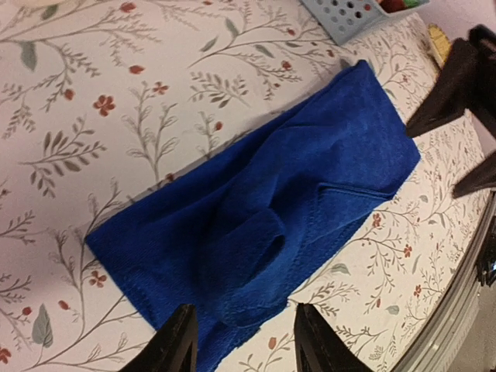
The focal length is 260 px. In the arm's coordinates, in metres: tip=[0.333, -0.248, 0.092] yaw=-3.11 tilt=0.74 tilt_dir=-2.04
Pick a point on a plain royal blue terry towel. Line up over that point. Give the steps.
Plain royal blue terry towel: at (225, 240)
Where the gripper would land: (199, 282)
Gap right in the image ≈ 0.012 m
Gap up in the image ≈ 0.029 m
Image right, in the arm's axes = (cos(yaw), sin(yaw)) = (cos(-3.11), sin(-3.11)) = (-1.000, -0.032)
Image up, in the arm's axes = (-sin(yaw), cos(yaw)) = (0.032, -1.000)
Move = gap right * image right + gap up * image up = 0.012 * (-1.000, -0.032) + 0.029 * (0.032, -1.000) = (-0.011, -0.029) m
Goal = tip + move = (0.333, -0.248) + (-0.011, -0.029) = (0.322, -0.277) m
Length of the move = sqrt((-0.011)^2 + (-0.029)^2) = 0.031 m
Lined up already (within 0.02 m)? 0.031 >= 0.02, so no
